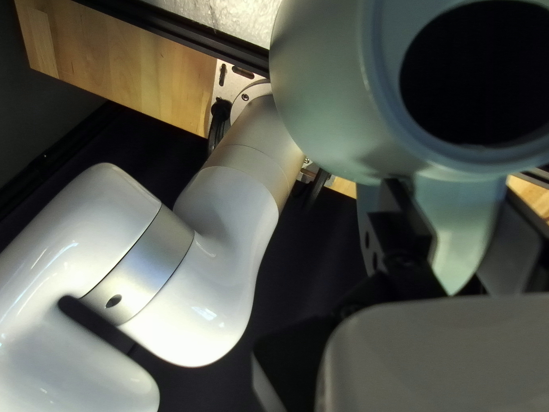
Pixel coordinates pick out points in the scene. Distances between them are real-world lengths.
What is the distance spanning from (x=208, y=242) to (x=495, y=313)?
280 mm

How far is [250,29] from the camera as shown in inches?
17.66

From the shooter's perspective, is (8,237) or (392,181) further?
(8,237)

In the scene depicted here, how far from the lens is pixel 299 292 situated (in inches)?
27.46

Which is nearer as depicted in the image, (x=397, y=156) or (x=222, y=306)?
(x=397, y=156)

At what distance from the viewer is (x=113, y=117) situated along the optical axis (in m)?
0.887

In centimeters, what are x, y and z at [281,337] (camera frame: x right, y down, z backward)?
(0.2, 3.1, -9.6)

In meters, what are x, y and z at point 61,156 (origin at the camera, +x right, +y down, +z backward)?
(-0.405, -0.094, -0.778)

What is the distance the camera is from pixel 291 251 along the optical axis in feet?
2.452

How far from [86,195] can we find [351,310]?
0.837 feet

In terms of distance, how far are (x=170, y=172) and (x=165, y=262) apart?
54.3 cm

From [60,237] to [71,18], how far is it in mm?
371

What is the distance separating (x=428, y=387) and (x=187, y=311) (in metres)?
0.269

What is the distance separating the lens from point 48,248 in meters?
0.273

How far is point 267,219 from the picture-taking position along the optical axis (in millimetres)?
396

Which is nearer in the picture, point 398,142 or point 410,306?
point 410,306

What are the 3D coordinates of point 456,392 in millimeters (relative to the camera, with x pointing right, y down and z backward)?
(27, 28, -61)

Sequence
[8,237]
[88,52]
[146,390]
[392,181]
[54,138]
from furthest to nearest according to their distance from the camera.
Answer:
1. [54,138]
2. [8,237]
3. [88,52]
4. [146,390]
5. [392,181]

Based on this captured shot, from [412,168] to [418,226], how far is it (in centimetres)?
1.9

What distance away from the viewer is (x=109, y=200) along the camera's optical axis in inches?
11.49

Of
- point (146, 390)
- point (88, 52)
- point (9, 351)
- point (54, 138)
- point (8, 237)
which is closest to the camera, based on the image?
point (9, 351)

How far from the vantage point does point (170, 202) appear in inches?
30.37

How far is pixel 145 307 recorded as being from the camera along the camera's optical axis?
30.4 cm
